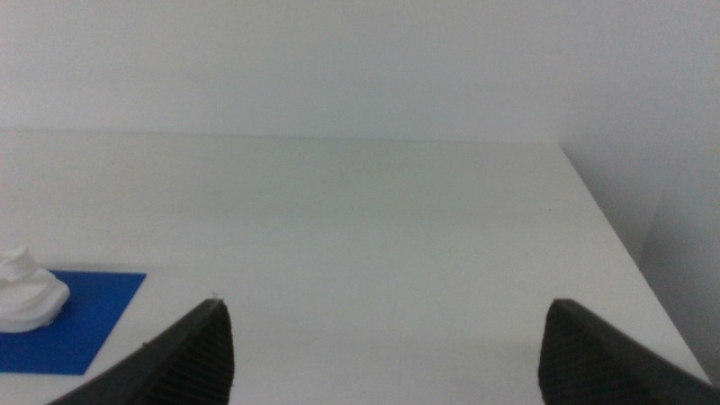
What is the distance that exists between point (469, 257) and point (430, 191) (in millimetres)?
116

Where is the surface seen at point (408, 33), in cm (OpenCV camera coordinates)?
(6.3, -19.2, 57.0)

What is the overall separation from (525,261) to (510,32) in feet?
0.916

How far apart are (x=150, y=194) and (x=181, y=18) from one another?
204mm

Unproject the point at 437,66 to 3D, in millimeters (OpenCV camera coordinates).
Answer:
(98, -160, 589)

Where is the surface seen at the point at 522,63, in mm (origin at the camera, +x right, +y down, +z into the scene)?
(195, -162, 585)

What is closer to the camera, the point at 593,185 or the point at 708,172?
the point at 708,172

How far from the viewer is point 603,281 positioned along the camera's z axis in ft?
1.330

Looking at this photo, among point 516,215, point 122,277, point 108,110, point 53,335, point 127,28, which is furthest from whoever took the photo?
point 108,110

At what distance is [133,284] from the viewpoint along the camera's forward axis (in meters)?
0.393

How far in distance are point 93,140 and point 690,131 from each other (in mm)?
725

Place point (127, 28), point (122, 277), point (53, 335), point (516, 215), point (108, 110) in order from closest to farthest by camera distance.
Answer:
point (53, 335), point (122, 277), point (516, 215), point (127, 28), point (108, 110)

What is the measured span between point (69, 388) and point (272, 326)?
0.417ft

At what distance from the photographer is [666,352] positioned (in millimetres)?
341

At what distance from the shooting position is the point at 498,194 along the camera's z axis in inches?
20.74

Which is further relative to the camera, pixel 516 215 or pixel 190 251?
pixel 516 215

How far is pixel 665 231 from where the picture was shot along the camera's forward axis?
2.165ft

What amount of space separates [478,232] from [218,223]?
9.39 inches

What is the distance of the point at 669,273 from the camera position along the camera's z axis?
0.649m

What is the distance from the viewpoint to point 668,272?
65.1cm

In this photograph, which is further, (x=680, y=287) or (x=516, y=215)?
(x=680, y=287)

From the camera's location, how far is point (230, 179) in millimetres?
545

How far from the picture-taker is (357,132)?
0.636 m
